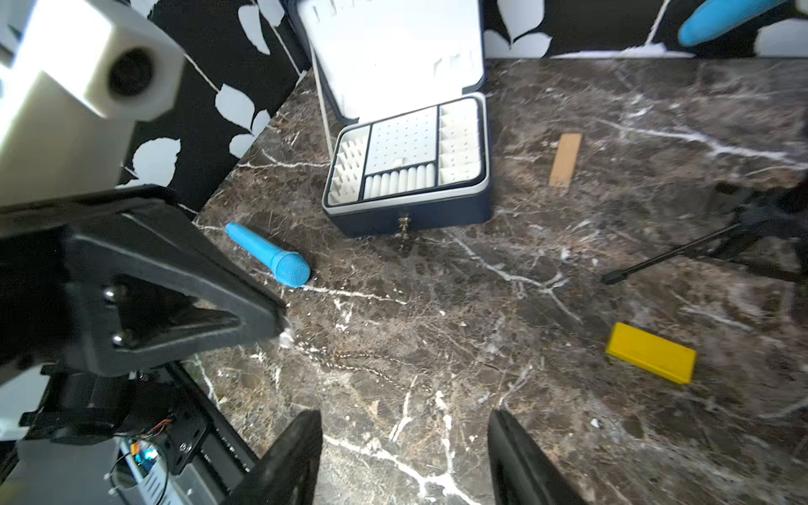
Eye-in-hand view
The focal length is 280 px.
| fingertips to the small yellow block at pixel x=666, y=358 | 0.290 meters |
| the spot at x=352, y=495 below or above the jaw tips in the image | below |
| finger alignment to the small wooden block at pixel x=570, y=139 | right: 0.227 meters; up: 0.053 meters |
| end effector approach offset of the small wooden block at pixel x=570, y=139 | 0.348 meters |
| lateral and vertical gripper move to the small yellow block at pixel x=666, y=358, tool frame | right: 0.239 meters; down: 0.101 meters |
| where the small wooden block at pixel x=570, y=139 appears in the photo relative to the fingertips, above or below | above |
